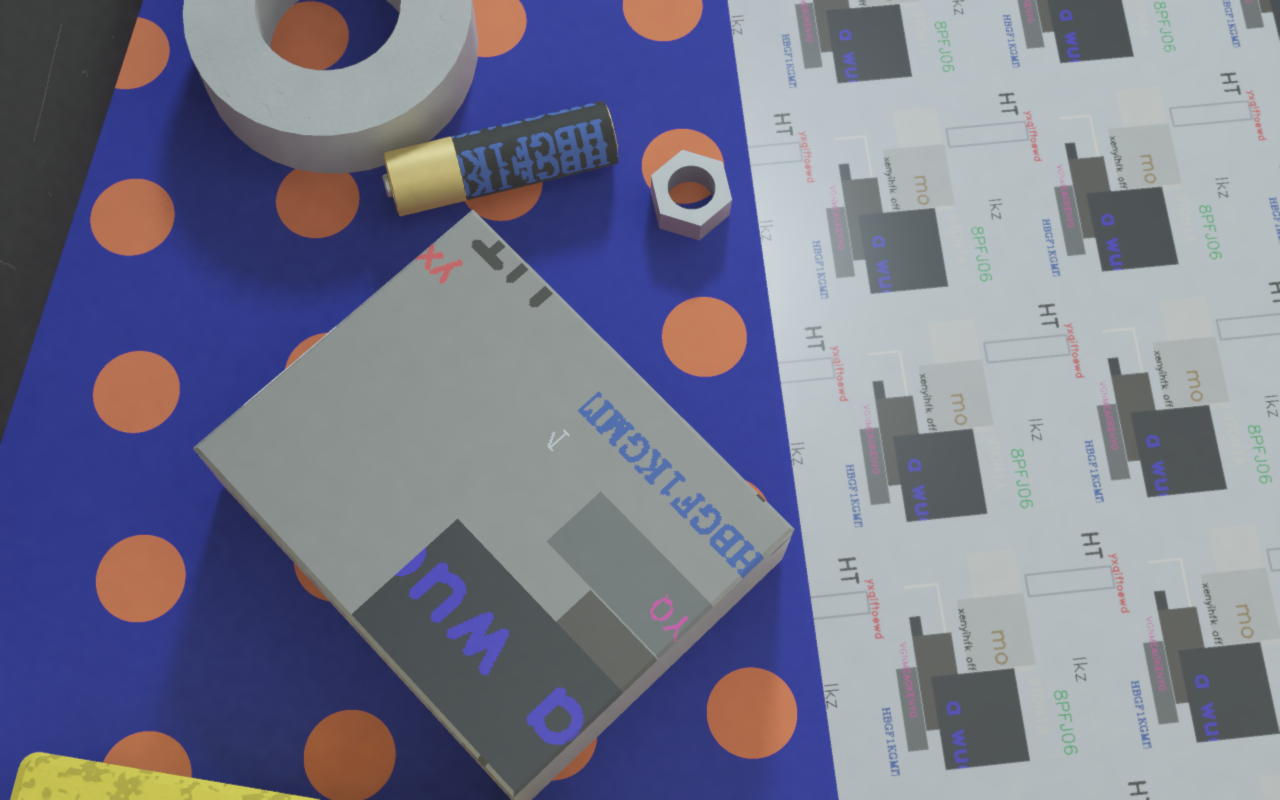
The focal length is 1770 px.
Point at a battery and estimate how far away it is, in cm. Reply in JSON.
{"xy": [500, 158], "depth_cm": 38.3}
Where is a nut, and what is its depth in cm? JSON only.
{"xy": [696, 173], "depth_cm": 39.2}
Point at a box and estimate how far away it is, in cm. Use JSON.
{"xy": [497, 504], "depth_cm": 34.4}
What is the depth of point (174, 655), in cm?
36.2
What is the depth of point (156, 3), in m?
0.408
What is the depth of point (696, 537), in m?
0.342
